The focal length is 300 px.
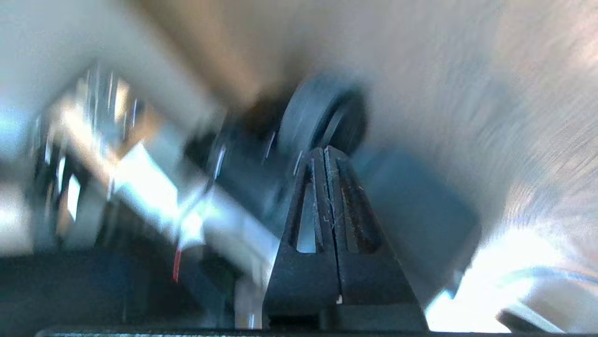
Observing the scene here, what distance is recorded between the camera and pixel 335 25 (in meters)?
0.344

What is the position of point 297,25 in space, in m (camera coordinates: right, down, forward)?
(-0.002, -0.191, 0.397)

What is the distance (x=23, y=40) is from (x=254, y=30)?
0.496 meters

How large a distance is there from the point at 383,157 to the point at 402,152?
0.101 ft

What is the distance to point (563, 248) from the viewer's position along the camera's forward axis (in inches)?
14.52

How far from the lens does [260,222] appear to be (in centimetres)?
34.8

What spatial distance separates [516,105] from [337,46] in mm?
208

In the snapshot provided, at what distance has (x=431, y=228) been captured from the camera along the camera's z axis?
39.1 cm

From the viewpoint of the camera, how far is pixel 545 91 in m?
0.232

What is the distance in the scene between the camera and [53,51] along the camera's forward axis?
65.4 centimetres

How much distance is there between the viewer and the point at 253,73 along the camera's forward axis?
68.1 cm

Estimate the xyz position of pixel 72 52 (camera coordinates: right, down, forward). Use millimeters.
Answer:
(-514, -266, 679)

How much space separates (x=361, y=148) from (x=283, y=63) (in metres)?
0.206

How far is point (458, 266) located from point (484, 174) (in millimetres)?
120

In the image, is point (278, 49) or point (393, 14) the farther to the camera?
point (278, 49)

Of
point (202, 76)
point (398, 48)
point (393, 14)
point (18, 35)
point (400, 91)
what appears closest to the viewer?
point (393, 14)

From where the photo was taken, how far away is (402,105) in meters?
0.381

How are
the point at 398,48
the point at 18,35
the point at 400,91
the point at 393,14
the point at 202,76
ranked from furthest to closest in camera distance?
the point at 202,76 → the point at 18,35 → the point at 400,91 → the point at 398,48 → the point at 393,14

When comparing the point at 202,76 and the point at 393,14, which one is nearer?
the point at 393,14

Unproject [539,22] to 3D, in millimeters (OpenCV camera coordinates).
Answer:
(158, -97, 197)

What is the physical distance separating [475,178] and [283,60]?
0.349m

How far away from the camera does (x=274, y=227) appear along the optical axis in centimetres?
34.1

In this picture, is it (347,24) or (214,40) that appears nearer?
(347,24)
